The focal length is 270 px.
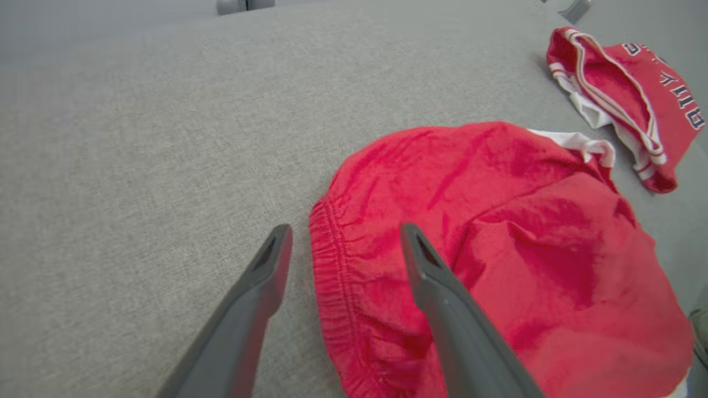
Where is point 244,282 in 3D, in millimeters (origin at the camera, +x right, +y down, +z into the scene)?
(-32, 21, 78)

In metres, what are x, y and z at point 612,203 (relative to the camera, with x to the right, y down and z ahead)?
(0.170, -0.003, 0.172)

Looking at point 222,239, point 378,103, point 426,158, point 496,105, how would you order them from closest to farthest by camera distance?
point 222,239 < point 426,158 < point 378,103 < point 496,105

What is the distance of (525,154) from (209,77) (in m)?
0.249

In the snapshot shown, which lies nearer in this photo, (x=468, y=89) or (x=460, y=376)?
(x=460, y=376)

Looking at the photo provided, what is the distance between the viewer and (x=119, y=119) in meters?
0.176

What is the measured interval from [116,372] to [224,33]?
261mm

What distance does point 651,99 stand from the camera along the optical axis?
279 millimetres

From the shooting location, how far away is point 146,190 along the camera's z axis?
15.6 cm

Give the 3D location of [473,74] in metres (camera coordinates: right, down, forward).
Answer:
(0.119, -0.133, 0.265)

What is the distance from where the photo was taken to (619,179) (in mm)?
251

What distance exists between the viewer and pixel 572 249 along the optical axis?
0.545ft

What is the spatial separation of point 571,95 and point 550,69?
0.047 meters

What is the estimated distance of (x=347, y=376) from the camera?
0.125 m

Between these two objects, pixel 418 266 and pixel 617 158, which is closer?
pixel 418 266

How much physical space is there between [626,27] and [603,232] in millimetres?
1035

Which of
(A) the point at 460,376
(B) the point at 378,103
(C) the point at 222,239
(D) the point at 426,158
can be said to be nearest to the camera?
(A) the point at 460,376

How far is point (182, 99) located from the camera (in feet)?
0.625

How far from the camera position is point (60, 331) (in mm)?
119

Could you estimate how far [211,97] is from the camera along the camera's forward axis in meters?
0.195

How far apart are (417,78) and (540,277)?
0.625 ft

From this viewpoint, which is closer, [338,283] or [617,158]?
[338,283]

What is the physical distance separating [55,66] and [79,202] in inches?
5.36
